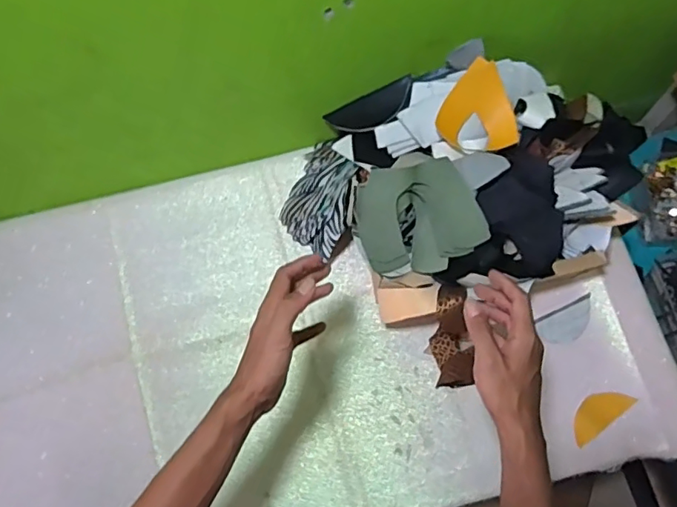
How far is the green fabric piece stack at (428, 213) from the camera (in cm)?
71.1
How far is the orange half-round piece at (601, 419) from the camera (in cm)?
78.5
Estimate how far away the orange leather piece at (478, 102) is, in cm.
70.4
